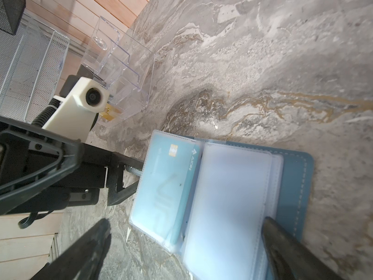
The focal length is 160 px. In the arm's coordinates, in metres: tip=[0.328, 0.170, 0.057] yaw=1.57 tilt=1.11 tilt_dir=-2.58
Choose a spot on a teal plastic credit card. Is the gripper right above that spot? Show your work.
Teal plastic credit card: pixel (166, 184)
Going straight down, the gripper lands at: (215, 222)
Gap right in the image ~ -0.054 m
Gap up in the image ~ 0.029 m
Image right, in the arm's axes = (cos(yaw), sin(yaw)) = (cos(1.57), sin(1.57)) = (0.001, 1.000)
Image up, in the arm's axes = (-sin(yaw), cos(yaw)) = (-1.000, 0.001)
Move = gap right * image right + gap up * image up = -0.054 * (0.001, 1.000) + 0.029 * (-1.000, 0.001) = (-0.029, -0.054) m
Target = tip + move = (0.328, 0.170) + (-0.029, -0.054) = (0.299, 0.116) m
Length of the move = sqrt((-0.029)**2 + (-0.054)**2) = 0.061 m
Lined up (within 0.02 m)? 0.061 >= 0.02, so no
